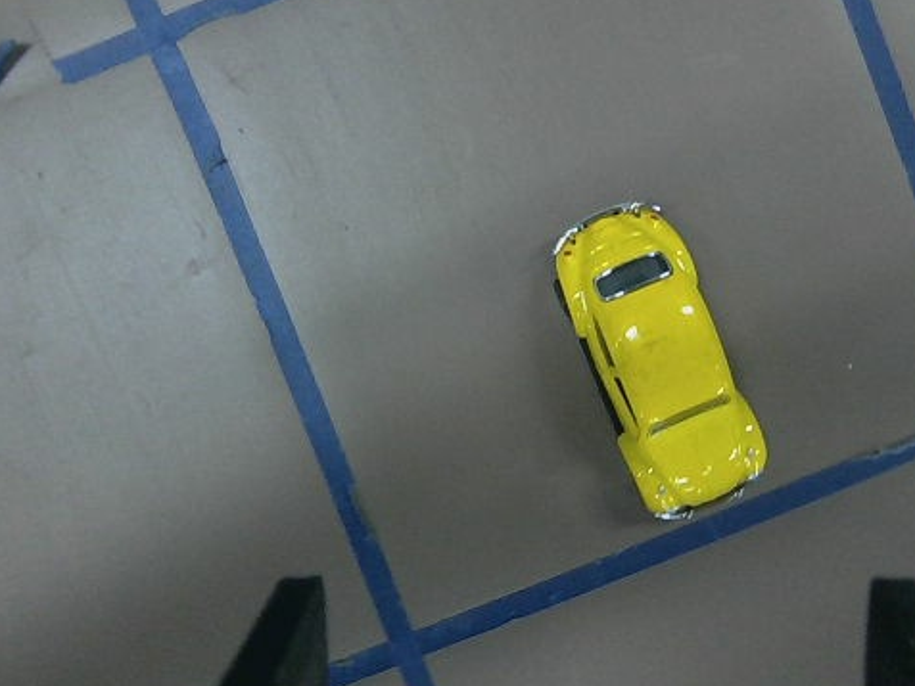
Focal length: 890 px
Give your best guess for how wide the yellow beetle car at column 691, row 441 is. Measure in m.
0.043 m

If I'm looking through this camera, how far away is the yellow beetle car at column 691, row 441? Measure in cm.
29.6 cm

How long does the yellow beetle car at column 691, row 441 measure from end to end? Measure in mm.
106 mm

